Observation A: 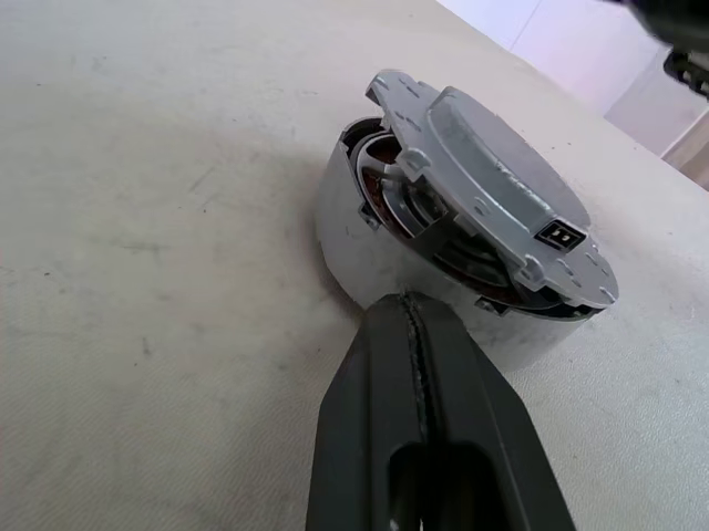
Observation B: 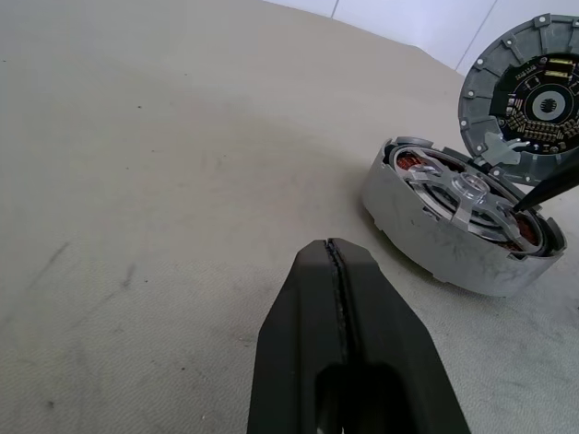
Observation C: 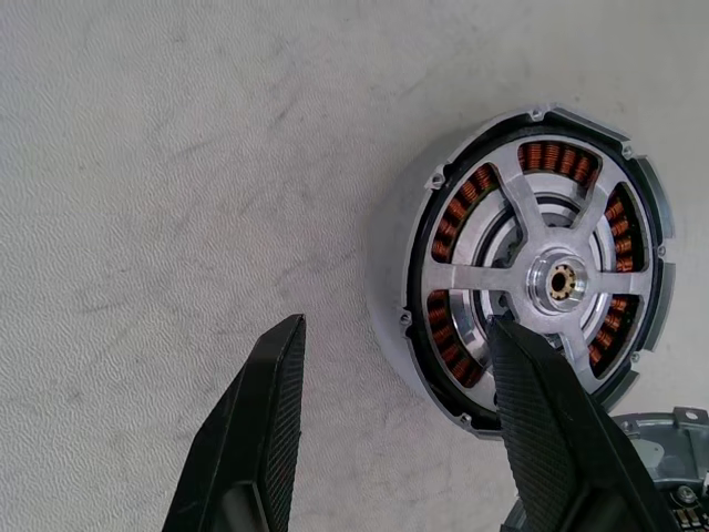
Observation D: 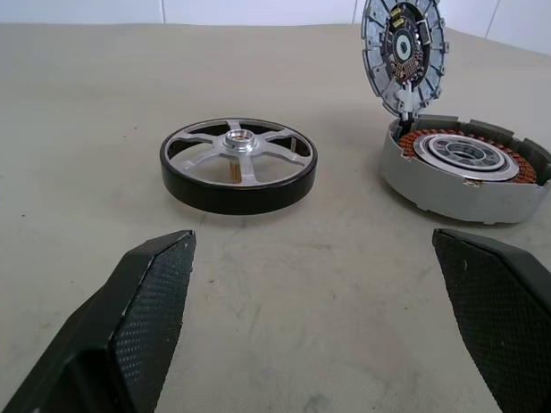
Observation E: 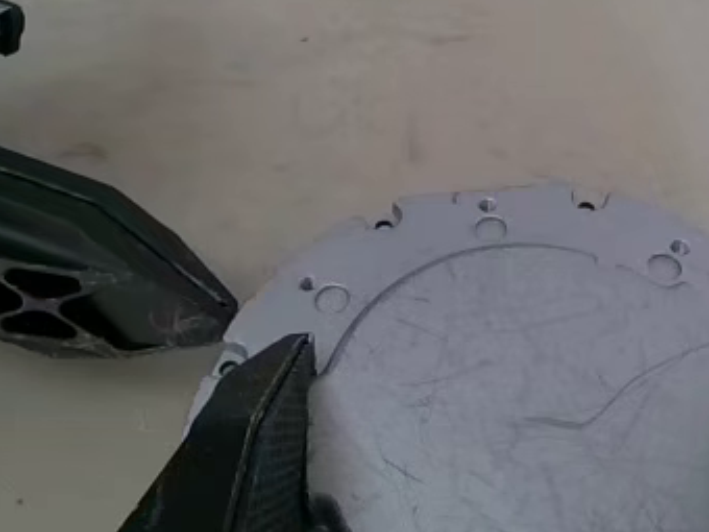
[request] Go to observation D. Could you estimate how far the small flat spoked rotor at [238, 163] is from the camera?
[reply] Estimated at 197 mm.
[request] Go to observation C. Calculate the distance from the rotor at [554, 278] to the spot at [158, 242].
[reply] My estimate is 111 mm.
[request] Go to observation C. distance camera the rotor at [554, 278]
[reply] Maybe 124 mm.
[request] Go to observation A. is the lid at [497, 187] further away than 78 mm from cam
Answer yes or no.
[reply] yes
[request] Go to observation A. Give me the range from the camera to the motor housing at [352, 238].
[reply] 108 mm.
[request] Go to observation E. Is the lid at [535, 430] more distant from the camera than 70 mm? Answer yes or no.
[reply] yes
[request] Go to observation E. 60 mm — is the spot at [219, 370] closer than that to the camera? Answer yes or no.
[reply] no
